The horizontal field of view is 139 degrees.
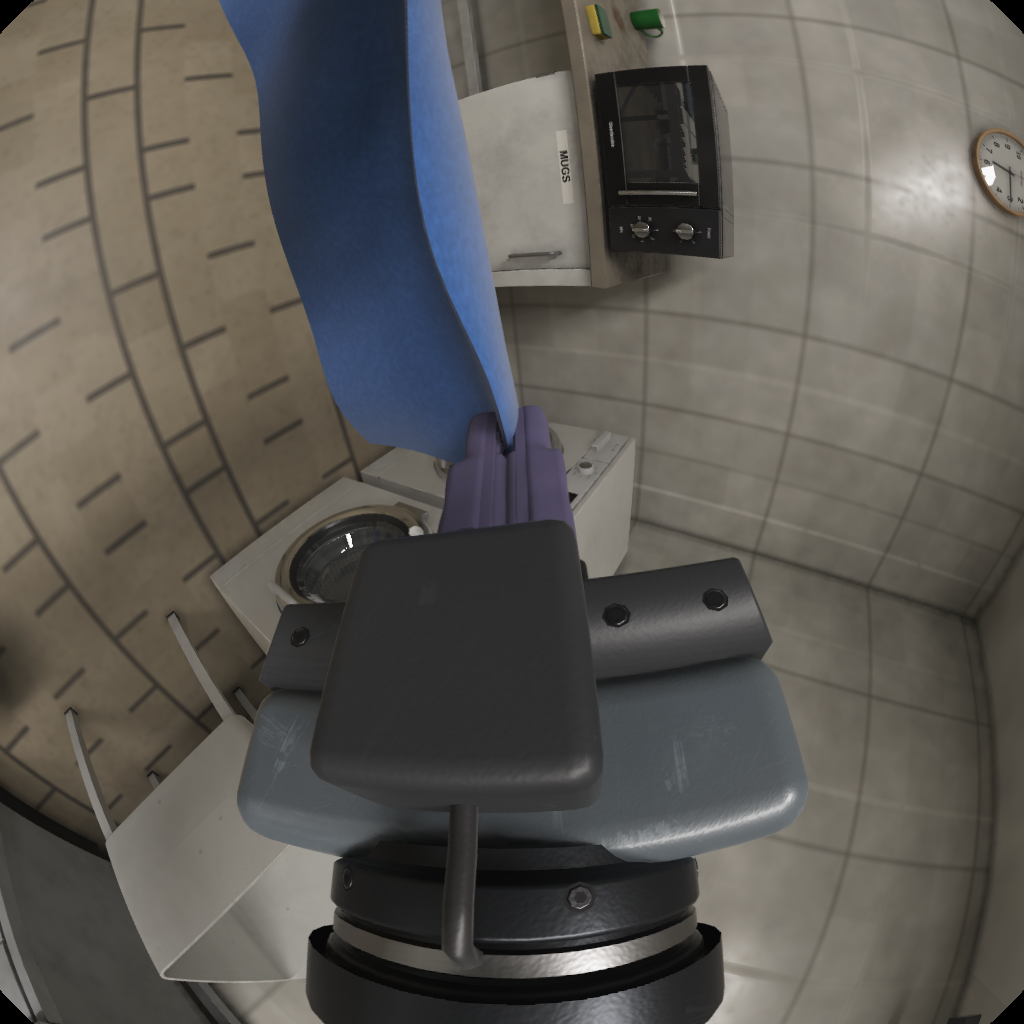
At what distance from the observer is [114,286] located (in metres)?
0.60

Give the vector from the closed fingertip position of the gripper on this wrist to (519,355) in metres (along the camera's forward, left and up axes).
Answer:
(1.685, -0.034, 0.689)

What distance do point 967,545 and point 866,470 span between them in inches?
25.56

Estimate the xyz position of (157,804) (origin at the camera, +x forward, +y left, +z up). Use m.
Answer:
(0.489, 0.719, -0.593)

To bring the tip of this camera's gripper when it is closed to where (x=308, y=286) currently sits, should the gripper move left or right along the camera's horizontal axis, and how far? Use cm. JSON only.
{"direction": "left", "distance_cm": 10.2}

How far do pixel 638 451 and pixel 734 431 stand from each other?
444 millimetres

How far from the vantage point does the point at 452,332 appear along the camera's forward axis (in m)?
0.15

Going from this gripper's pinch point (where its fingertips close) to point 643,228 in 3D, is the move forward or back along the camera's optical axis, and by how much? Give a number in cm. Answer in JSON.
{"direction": "forward", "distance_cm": 57.2}

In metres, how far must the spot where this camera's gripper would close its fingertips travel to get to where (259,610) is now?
1.04

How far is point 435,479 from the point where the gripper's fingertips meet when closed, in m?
1.25

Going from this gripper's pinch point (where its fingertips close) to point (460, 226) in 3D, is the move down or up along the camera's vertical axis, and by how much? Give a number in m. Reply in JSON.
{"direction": "up", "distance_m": 0.052}

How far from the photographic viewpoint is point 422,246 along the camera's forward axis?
13.4 cm

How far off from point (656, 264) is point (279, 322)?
1.22 meters

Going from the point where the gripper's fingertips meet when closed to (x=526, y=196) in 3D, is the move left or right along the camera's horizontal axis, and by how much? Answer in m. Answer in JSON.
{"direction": "right", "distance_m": 0.037}

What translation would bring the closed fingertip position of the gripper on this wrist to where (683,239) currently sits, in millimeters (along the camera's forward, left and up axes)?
(557, -362, 549)

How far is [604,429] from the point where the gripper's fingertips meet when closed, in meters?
1.75

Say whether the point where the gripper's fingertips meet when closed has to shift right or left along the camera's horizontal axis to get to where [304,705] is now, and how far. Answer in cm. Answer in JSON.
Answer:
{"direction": "left", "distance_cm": 3.7}

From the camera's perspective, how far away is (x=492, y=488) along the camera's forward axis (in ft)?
0.38

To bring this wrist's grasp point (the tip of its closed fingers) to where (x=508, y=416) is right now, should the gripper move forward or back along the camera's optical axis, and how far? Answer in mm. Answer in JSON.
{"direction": "back", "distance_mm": 27}

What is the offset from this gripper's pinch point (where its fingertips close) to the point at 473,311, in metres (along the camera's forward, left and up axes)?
(-0.048, 0.011, 0.029)
